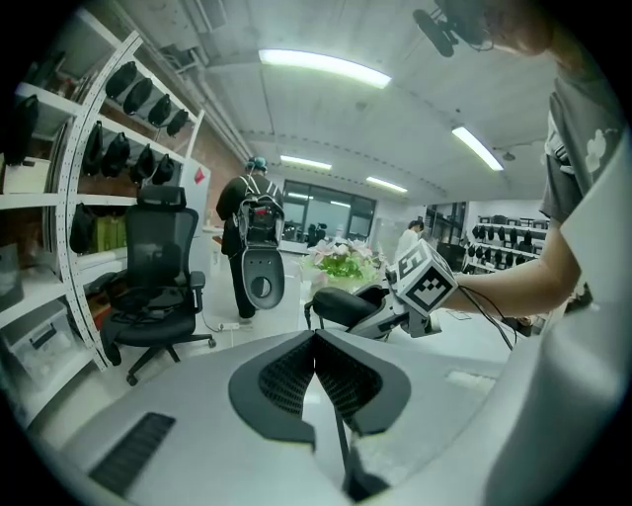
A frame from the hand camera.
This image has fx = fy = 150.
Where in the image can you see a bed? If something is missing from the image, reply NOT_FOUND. NOT_FOUND
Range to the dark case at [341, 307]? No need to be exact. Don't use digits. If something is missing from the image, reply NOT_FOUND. Twenty-four centimetres.
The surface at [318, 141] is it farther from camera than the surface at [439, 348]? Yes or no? Yes.
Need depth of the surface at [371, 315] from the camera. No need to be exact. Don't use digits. Twenty-two centimetres.
